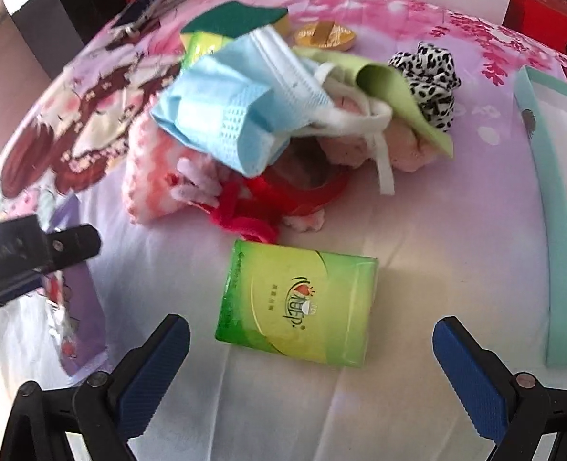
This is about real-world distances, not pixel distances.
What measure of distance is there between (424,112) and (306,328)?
0.419 feet

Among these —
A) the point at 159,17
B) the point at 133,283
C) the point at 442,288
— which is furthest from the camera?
the point at 159,17

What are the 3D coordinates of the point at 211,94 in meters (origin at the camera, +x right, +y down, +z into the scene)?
(-0.028, -0.050, 0.099)

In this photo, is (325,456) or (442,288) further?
(442,288)

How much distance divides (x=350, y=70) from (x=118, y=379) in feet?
0.447

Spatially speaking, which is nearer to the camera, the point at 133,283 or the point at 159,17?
the point at 133,283

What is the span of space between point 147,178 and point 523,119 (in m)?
0.271

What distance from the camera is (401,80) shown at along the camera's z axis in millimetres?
96

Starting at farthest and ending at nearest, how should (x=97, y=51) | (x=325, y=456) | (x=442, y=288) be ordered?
(x=97, y=51)
(x=442, y=288)
(x=325, y=456)

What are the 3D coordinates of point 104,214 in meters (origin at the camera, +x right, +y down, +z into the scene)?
(-0.128, -0.011, 0.181)

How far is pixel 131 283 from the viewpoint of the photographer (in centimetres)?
15.5

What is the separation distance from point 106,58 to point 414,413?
0.460 meters

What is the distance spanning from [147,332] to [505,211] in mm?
217

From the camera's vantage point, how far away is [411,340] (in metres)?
0.121

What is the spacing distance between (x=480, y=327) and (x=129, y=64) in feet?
1.303

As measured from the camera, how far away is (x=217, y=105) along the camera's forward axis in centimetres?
9.5

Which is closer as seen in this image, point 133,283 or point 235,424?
point 235,424

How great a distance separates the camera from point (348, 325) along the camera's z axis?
4.26 inches

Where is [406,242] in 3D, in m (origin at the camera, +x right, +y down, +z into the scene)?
(0.062, 0.006, 0.141)

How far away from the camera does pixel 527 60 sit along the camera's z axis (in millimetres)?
195

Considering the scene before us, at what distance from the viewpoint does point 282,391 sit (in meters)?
0.121

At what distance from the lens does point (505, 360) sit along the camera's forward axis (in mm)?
105

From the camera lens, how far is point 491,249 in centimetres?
13.0
